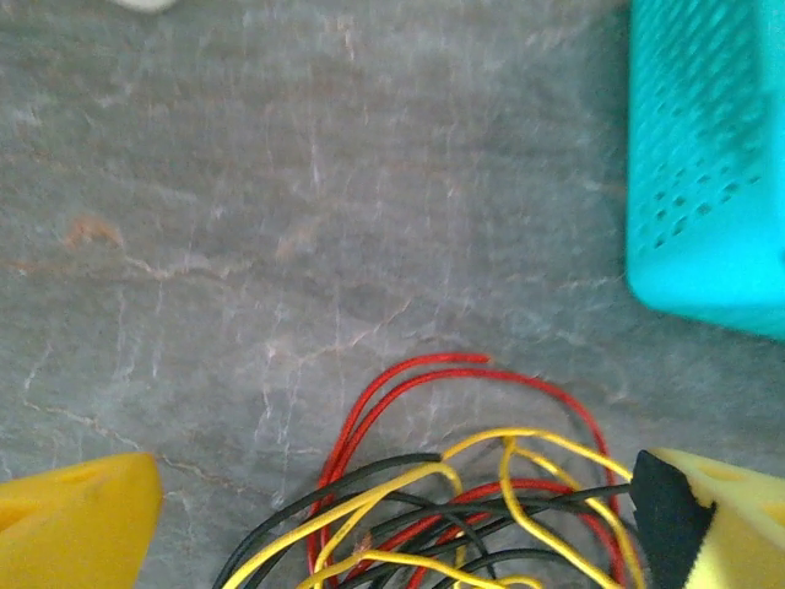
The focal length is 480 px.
Q1. How far are the tips of the gripper jaws from the teal basket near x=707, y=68?
A1. About 19.2 centimeters.

